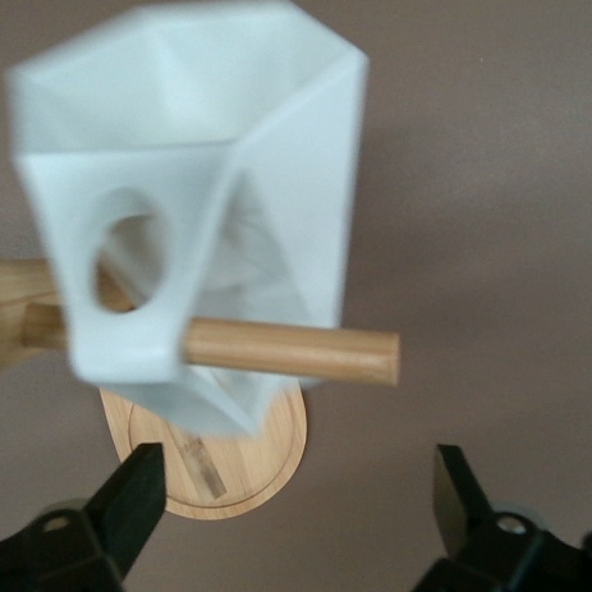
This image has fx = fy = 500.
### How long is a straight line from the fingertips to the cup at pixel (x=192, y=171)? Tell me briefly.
Looks like 10.7 cm.

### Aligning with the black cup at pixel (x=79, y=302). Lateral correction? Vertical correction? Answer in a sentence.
I don't see the black cup anywhere in the frame.

